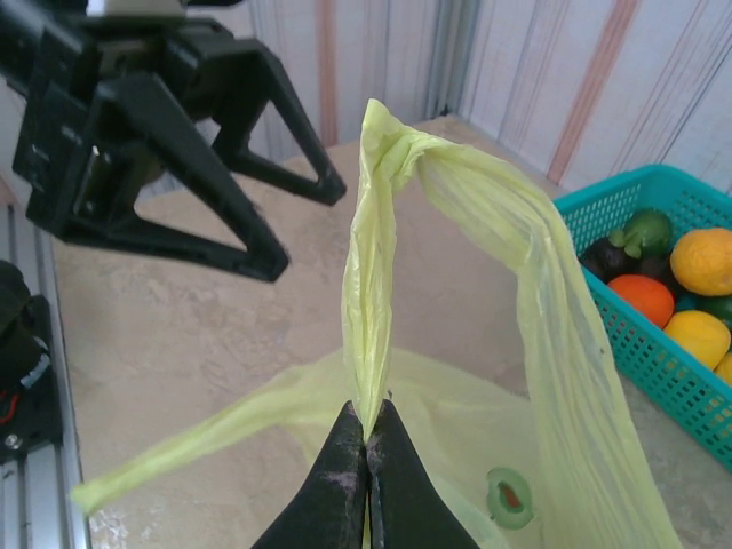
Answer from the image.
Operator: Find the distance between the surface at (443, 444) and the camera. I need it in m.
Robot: 0.392
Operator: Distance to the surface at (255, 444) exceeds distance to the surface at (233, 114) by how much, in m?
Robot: 0.210
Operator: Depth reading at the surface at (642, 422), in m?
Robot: 0.452
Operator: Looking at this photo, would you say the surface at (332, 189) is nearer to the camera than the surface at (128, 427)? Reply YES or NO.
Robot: YES
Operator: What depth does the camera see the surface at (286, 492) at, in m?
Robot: 0.398
